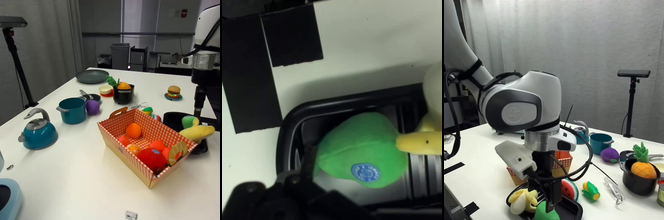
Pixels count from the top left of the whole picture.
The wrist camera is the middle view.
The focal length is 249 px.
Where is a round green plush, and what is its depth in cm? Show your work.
Pixel: (363, 149)
Opposite edges: (345, 120), (374, 188)
Span in the image = √((374 - 345)² + (188 - 120)²) = 74 px
Physical span ≈ 6.3 cm
Depth = focal length · physical span / span in the image = 249 · 6.3 / 74 = 21.2 cm
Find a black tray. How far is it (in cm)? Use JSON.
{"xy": [352, 102], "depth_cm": 22.3}
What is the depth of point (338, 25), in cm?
23.4
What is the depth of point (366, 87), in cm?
24.7
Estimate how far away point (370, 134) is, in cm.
20.1
